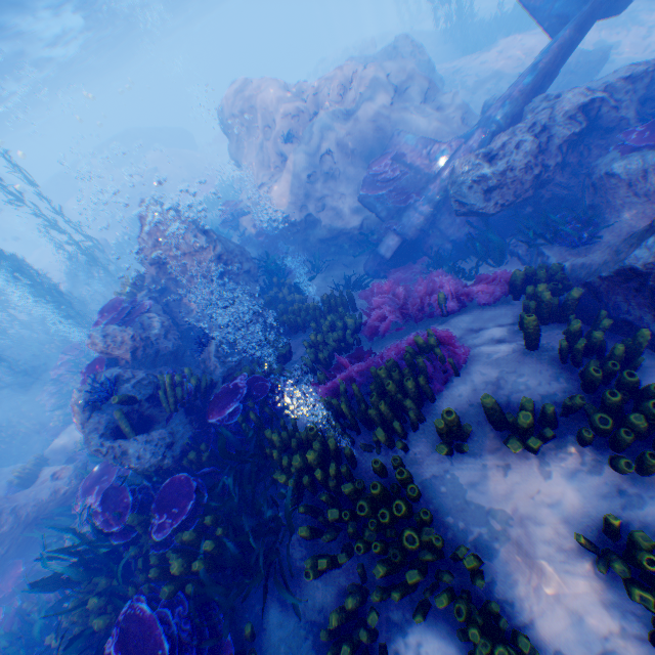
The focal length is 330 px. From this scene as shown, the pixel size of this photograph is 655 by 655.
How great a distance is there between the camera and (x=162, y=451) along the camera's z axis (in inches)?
233

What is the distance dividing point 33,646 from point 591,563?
382 inches

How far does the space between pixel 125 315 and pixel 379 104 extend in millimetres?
10762

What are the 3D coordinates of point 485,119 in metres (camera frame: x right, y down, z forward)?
(4.45, -5.86, 9.21)

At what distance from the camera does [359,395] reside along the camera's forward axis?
5.11 m

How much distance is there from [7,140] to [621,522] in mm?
70741

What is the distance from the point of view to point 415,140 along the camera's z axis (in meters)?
10.4

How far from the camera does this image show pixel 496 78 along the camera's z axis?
1633 centimetres

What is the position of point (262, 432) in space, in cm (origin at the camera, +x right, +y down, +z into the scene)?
(-117, 189, 590)

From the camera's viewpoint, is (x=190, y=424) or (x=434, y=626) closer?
(x=434, y=626)

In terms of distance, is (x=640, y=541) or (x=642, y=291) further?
(x=642, y=291)

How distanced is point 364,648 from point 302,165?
43.1 feet

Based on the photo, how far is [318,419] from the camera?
19.2 ft

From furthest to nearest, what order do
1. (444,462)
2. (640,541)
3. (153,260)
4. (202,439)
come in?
(153,260) → (202,439) → (444,462) → (640,541)

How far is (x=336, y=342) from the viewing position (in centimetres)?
736

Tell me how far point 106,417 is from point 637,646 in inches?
297

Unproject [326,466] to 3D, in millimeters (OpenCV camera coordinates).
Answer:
(-7, 2016, 4762)

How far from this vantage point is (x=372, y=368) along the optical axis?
5.32m

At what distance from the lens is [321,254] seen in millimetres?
13773

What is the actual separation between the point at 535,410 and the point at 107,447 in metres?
6.77

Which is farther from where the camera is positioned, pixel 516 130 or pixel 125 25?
pixel 125 25

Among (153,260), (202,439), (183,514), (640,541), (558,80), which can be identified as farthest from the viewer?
(558,80)

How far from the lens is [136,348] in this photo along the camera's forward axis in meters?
7.94
